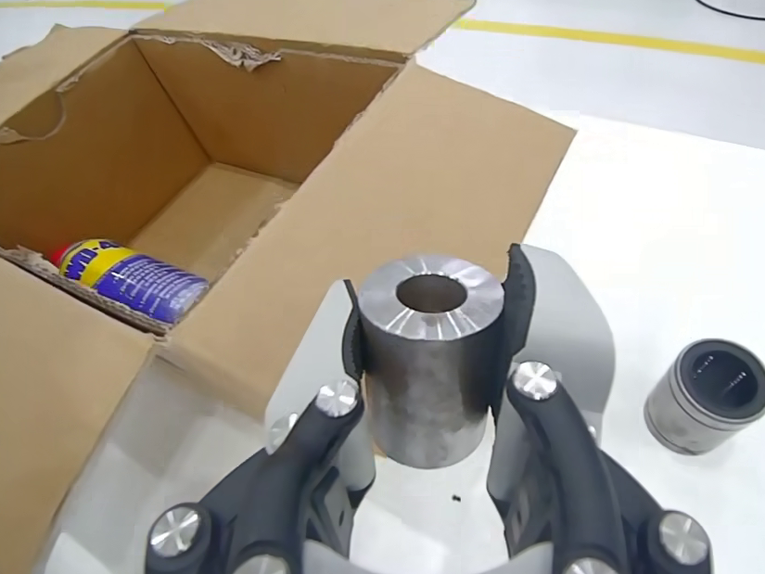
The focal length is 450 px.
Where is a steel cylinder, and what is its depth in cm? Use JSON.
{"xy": [426, 369], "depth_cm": 10.5}
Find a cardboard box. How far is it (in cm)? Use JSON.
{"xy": [261, 138], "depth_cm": 43.9}
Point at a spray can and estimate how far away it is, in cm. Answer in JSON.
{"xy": [121, 274], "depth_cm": 34.3}
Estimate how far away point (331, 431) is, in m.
0.083
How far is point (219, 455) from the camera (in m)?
0.329
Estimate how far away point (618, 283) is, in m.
0.363
